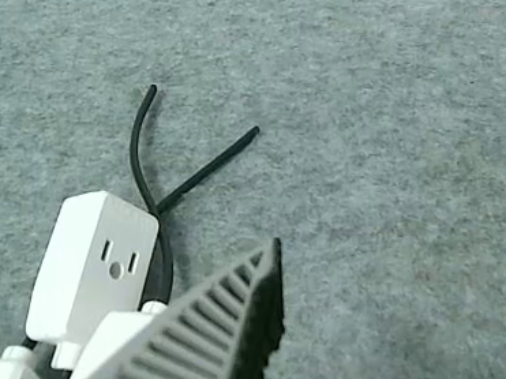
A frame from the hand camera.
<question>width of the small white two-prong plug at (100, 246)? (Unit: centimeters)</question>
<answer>3.3 centimeters</answer>
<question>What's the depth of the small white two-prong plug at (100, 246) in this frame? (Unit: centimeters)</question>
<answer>20.7 centimeters</answer>
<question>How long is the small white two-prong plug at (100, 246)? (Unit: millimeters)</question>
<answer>57 millimeters</answer>
